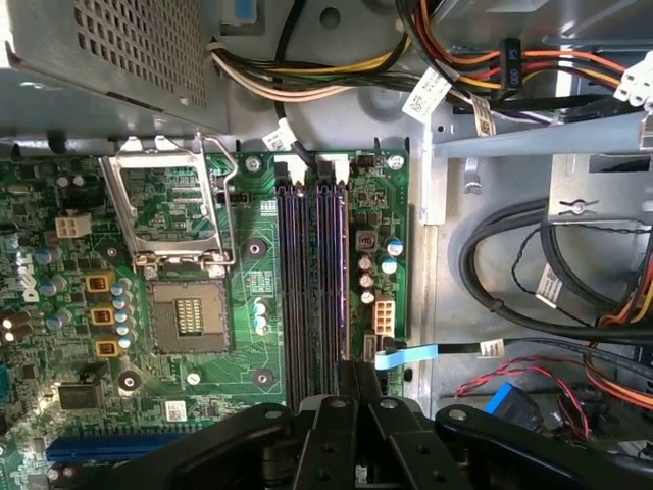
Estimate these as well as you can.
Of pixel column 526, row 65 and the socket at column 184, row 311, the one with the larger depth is the socket at column 184, row 311.
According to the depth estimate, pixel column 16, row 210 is 20cm from the camera.
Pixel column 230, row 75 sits 18cm from the camera.
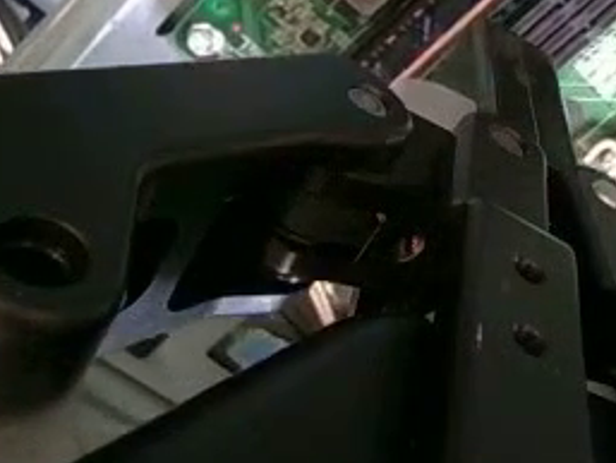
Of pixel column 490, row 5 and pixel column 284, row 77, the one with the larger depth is pixel column 490, row 5.
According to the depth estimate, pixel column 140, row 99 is 9cm from the camera.
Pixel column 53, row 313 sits 7cm from the camera.
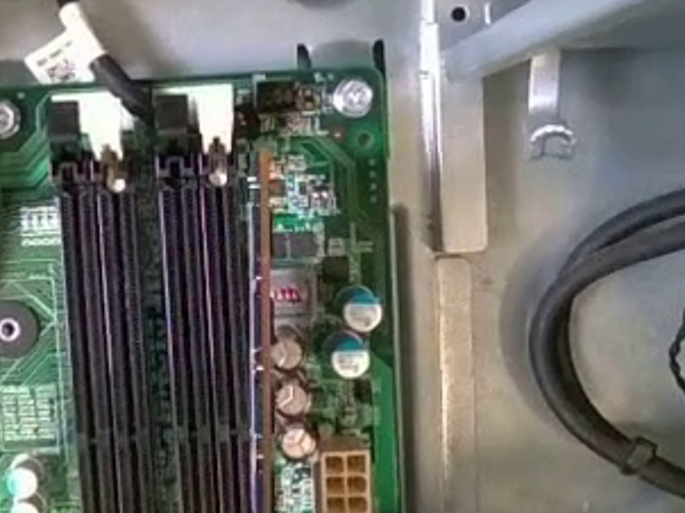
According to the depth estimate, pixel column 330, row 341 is 19cm from the camera.
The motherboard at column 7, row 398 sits 18cm from the camera.
